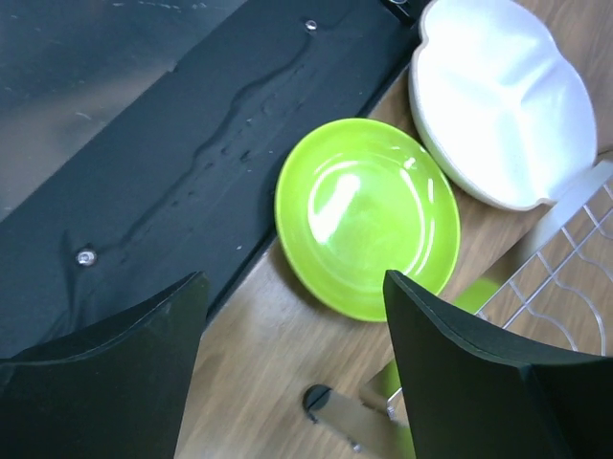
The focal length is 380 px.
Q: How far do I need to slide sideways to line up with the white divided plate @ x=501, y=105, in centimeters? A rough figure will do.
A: right by 18 cm
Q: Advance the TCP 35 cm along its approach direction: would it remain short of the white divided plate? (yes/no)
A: no
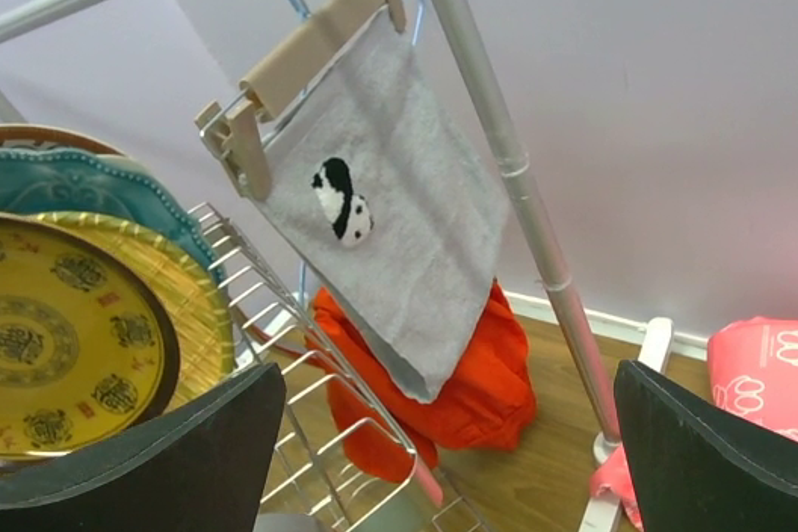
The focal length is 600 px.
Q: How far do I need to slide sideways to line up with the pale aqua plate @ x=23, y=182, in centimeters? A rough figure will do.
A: left by 27 cm
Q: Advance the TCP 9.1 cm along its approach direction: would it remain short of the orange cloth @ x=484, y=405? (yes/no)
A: yes
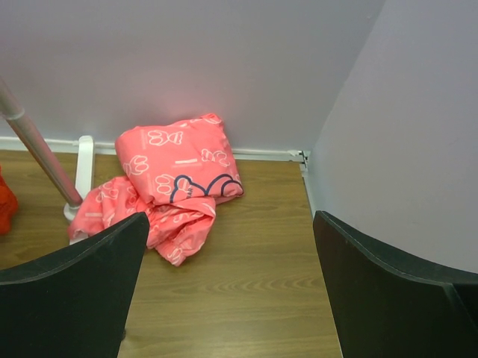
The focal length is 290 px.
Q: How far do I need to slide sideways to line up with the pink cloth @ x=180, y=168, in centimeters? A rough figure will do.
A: left by 11 cm
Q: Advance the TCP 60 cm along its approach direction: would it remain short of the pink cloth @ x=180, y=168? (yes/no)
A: no
